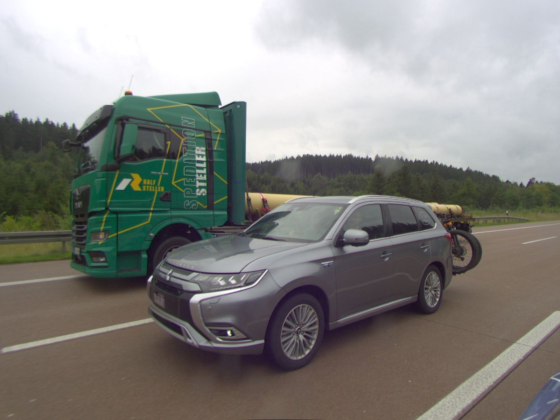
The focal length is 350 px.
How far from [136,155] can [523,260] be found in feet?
34.3

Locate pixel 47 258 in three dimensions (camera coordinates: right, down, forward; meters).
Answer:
(-6.39, 1.27, 9.64)

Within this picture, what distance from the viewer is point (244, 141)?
25.5 feet

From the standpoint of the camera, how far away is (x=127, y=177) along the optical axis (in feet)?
21.4

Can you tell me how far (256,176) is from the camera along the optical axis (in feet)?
26.2

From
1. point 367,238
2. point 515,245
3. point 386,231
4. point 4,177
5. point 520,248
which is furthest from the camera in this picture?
point 4,177

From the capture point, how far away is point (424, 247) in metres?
4.76

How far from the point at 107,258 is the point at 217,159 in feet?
9.43

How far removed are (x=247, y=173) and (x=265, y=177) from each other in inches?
17.5

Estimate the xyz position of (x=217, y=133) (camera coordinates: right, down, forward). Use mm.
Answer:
(-1322, -1557, 7351)

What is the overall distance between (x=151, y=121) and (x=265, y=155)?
2.62 meters

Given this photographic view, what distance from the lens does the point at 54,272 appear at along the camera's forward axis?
7.86 metres

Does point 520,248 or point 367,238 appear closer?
point 367,238

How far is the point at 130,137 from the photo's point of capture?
20.4 ft

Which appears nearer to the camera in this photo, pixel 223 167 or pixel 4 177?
pixel 223 167

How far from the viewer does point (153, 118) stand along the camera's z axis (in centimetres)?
652

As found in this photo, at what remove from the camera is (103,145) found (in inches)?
313

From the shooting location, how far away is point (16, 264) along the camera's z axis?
8.89m

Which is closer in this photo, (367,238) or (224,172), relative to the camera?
(367,238)

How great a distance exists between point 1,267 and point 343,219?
846cm

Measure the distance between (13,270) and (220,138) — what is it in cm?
574

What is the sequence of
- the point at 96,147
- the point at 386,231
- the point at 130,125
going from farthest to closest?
1. the point at 96,147
2. the point at 130,125
3. the point at 386,231

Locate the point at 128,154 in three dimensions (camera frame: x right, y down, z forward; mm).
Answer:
(-2701, -956, 6193)
